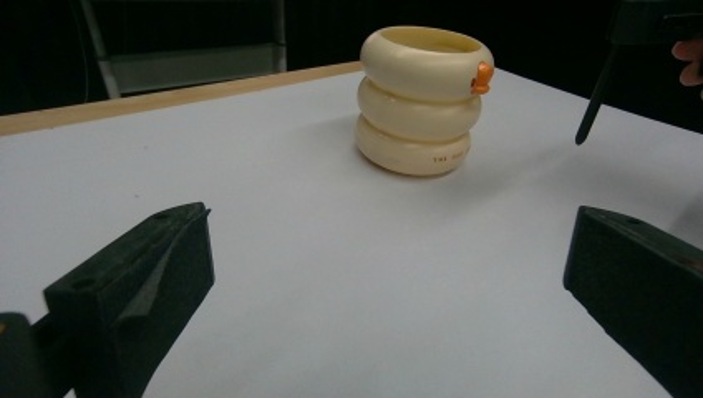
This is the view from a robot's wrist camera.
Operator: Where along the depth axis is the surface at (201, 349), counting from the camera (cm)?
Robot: 16.8
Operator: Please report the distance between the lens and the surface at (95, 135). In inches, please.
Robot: 12.4
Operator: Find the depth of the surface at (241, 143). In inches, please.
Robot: 12.8
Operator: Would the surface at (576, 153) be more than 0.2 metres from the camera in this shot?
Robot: Yes
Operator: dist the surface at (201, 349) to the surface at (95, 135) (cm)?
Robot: 24.9
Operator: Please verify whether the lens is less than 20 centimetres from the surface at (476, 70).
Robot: No
